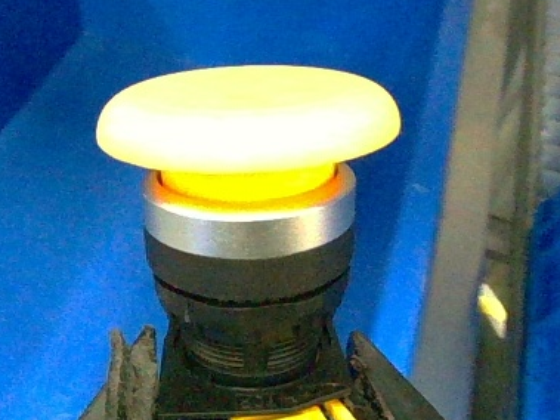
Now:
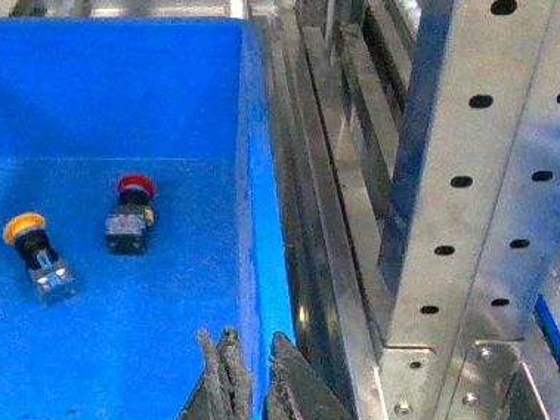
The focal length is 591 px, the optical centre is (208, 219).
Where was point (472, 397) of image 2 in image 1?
out of view
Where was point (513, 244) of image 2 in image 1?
out of view
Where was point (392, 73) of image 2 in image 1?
out of view
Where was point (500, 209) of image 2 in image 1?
out of view
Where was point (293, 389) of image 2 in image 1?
on the gripper
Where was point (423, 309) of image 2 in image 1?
out of view
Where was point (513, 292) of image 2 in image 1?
out of view
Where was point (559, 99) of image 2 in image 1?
out of view
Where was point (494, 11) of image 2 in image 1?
out of view
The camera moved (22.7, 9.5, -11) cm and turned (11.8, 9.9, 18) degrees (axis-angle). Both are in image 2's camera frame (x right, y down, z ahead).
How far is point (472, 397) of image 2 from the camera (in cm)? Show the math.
In image 1: out of view, so can't triangulate
Depth by eye ≈ 44.1 cm
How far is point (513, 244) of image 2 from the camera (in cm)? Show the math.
In image 1: out of view, so can't triangulate
Depth by eye ≈ 35.8 cm
